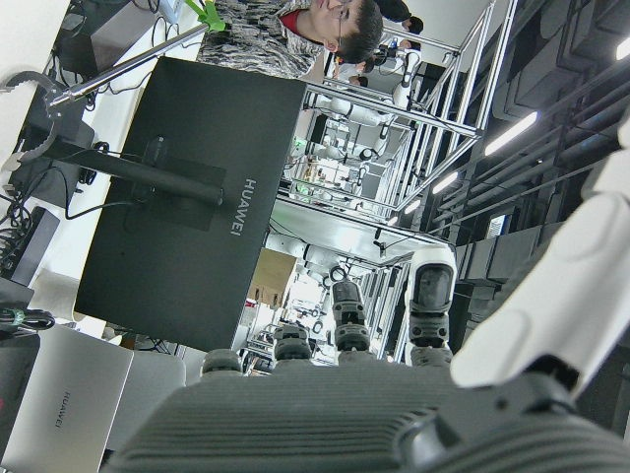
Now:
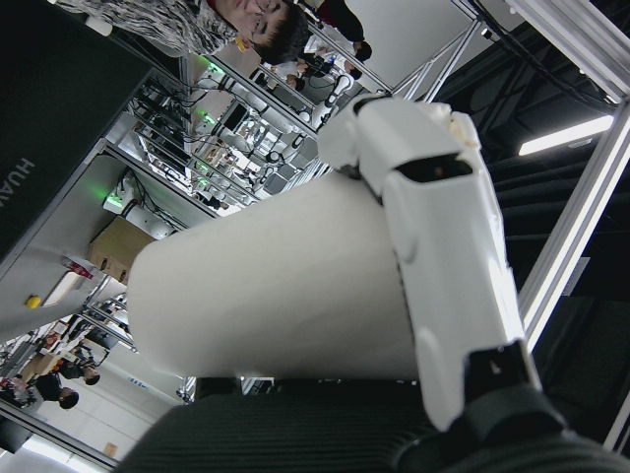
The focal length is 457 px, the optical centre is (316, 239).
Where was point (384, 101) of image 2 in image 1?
moved
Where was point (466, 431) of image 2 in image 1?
on the gripper
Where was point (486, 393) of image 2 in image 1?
on the gripper
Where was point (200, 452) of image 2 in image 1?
on the gripper
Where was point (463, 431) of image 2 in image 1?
on the gripper
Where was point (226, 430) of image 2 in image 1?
on the gripper
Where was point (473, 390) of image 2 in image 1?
on the gripper
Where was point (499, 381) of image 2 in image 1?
on the gripper
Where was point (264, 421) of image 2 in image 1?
on the gripper
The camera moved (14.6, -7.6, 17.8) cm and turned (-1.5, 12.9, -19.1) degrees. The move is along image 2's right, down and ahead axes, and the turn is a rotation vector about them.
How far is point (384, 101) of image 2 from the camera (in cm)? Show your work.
In image 1: it moved, so can't triangulate
Depth by eye: about 10.5 cm
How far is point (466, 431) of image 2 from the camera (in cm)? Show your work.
In image 1: it moves with the camera, so can't triangulate
Depth by eye: about 7.5 cm
